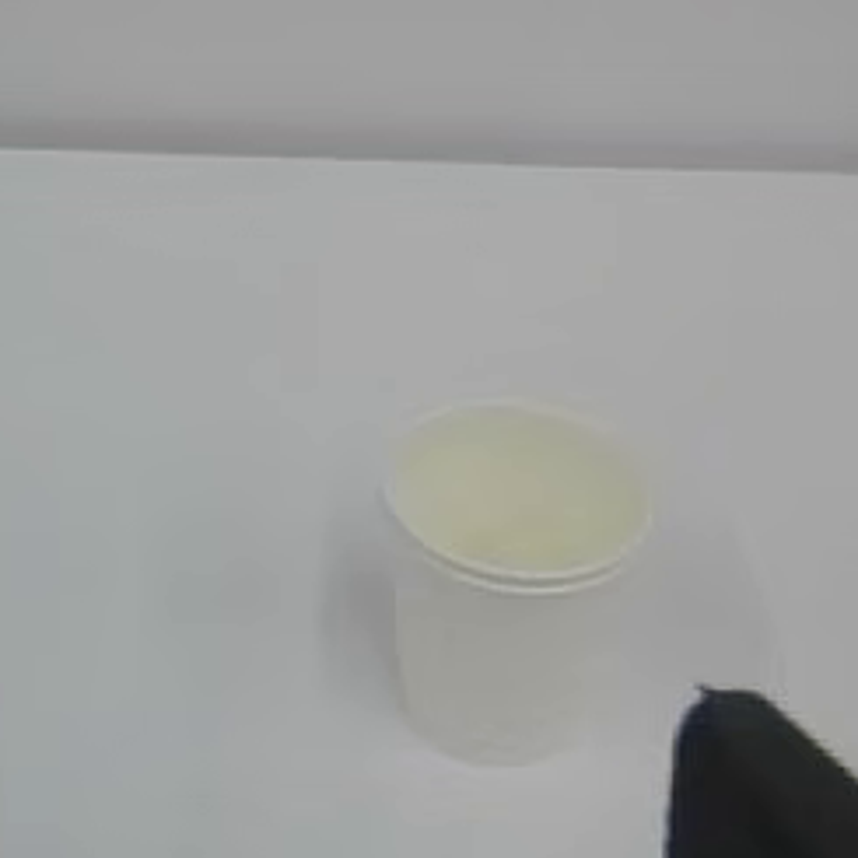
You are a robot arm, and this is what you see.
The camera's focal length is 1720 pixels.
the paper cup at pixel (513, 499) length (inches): 4.0
